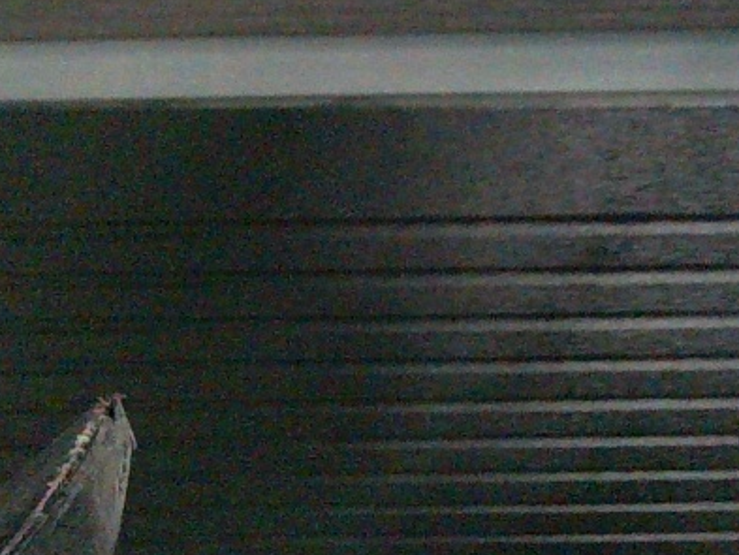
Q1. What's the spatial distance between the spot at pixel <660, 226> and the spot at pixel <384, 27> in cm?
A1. around 13.3 centimeters

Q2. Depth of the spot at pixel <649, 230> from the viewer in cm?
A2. around 29.8 centimeters

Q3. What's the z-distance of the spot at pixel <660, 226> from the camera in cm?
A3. around 29.8 centimeters

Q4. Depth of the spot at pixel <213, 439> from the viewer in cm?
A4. around 35.8 centimeters

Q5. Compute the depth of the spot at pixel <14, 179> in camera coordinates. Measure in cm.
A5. around 28.9 centimeters

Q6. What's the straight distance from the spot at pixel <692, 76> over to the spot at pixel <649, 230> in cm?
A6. around 6.1 centimeters

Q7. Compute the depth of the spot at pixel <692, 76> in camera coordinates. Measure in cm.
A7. around 26.9 centimeters

